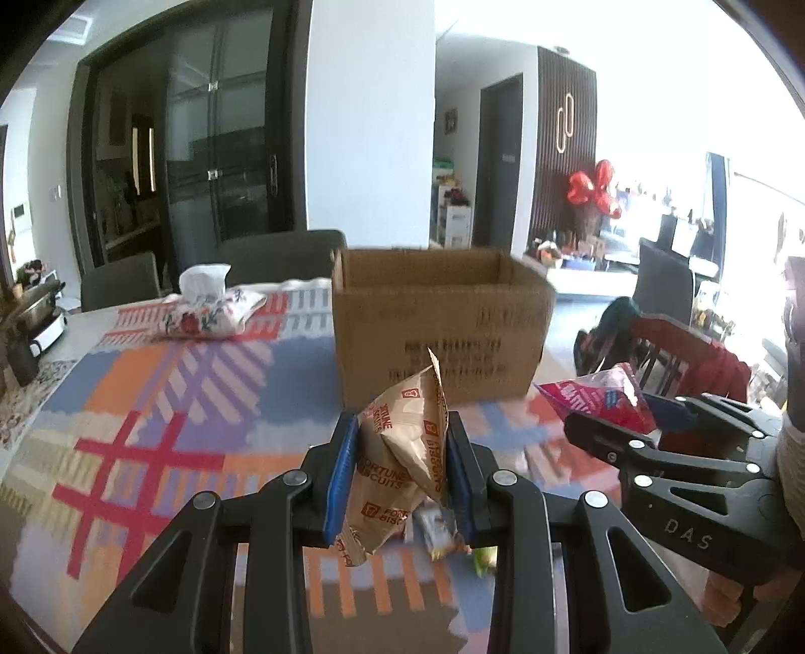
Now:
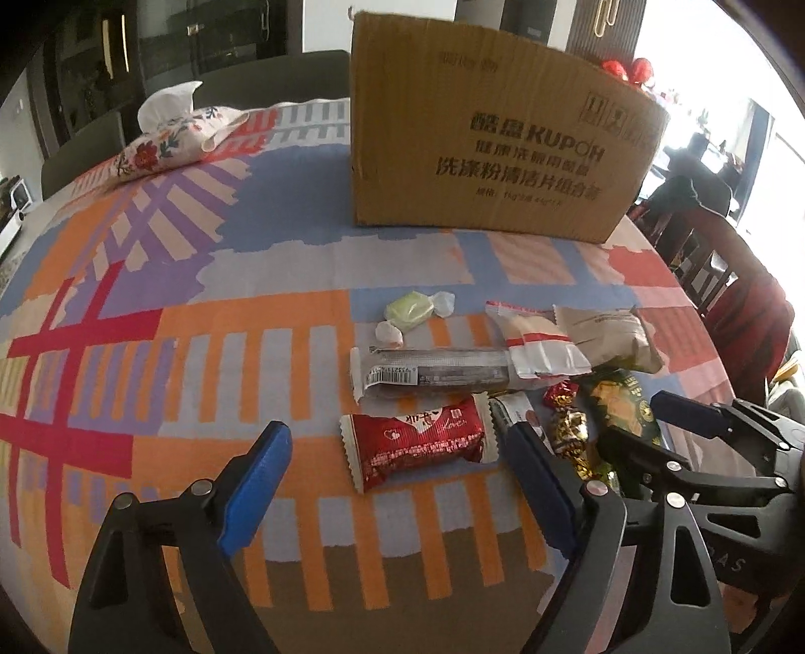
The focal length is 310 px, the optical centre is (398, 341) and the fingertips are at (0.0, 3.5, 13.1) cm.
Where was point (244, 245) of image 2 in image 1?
[275, 419]
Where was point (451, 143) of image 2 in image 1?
[395, 362]
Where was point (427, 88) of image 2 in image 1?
[375, 334]
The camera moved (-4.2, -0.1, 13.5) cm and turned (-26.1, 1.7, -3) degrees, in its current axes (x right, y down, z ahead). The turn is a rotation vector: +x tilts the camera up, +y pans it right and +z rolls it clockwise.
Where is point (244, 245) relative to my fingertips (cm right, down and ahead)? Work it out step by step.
Same point in image 1: (275, 419)
Lens distortion: too large to triangulate
Depth ≈ 19.6 cm
Right of the camera ≈ -11.1 cm
Down from the camera ≈ -7.0 cm
Offset = (right, down, depth) − fingertips = (-11.1, -7.0, 19.6) − (0.0, 3.5, 13.1) = (-11.1, -10.5, 6.5) cm
Between the fingers? no
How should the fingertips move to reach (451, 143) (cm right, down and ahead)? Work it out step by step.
Same point in image 1: (395, 362)
Lens distortion: too large to triangulate
Depth ≈ 15.5 cm
Right of the camera ≈ 3.2 cm
Down from the camera ≈ -11.8 cm
Offset = (right, down, depth) − fingertips = (3.2, -11.8, 15.5) − (0.0, 3.5, 13.1) = (3.2, -15.3, 2.4) cm
Between the fingers? no
